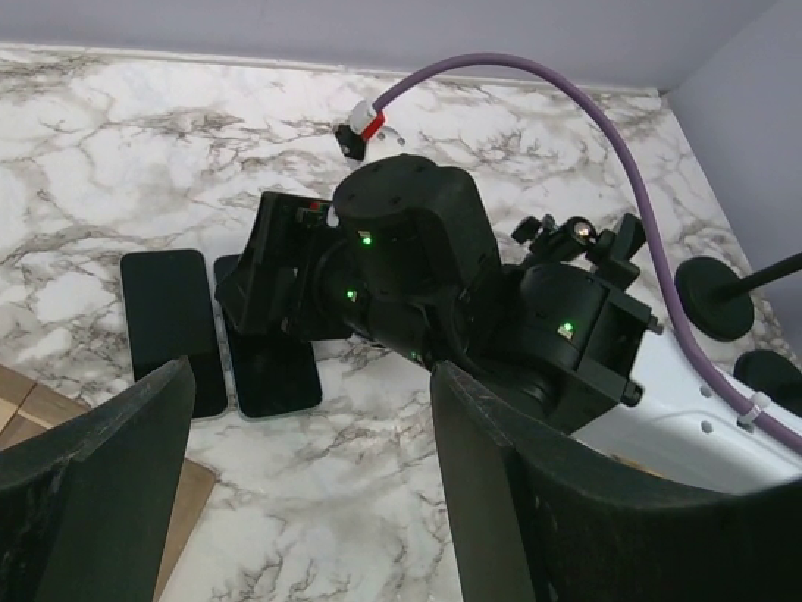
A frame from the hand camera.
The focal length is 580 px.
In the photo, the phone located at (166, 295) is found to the left of the gripper.
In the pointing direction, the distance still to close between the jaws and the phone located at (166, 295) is 227 millimetres.
